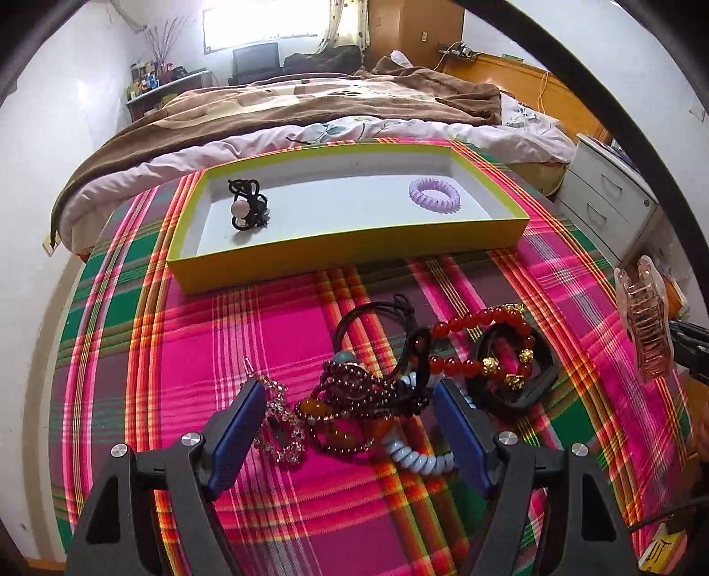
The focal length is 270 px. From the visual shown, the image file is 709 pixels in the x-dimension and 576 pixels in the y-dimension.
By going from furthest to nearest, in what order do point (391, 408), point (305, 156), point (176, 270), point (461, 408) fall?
point (305, 156), point (176, 270), point (391, 408), point (461, 408)

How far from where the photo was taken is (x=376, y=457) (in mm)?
117

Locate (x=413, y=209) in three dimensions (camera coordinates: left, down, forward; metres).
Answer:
(-0.056, -0.091, 0.231)

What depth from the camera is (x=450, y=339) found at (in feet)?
0.514

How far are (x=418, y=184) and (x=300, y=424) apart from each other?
0.240 metres

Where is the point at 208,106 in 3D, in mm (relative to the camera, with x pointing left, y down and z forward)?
(500, -710, 651)

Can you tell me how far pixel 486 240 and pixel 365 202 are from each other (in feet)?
0.365

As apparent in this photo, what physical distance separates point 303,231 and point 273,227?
2.7 cm

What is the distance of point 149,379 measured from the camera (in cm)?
13.2

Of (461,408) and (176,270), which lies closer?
(461,408)

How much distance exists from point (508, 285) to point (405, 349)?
0.354 feet

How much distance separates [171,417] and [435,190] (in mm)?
298

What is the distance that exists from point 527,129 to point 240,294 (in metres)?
1.243

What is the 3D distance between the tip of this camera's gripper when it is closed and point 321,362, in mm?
23

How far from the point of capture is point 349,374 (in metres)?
0.121

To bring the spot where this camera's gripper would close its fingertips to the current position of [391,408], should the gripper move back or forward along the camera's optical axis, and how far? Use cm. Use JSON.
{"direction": "back", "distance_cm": 1.8}

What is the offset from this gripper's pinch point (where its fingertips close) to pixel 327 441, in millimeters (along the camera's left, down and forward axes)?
(11, 27, -12)

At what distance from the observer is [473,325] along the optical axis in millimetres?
148

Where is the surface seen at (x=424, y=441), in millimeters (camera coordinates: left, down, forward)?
(-36, 65, 121)

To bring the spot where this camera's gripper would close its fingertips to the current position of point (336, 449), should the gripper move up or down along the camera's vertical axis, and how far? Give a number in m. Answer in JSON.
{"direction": "down", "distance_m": 0.031}

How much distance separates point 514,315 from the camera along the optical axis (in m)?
0.142

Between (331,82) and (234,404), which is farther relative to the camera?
(331,82)

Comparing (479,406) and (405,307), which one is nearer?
(479,406)

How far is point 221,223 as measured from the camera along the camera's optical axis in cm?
21.8

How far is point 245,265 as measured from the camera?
0.533ft

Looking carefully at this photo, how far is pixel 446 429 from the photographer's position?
9.6cm

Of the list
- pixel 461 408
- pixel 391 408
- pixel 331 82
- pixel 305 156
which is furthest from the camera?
pixel 331 82
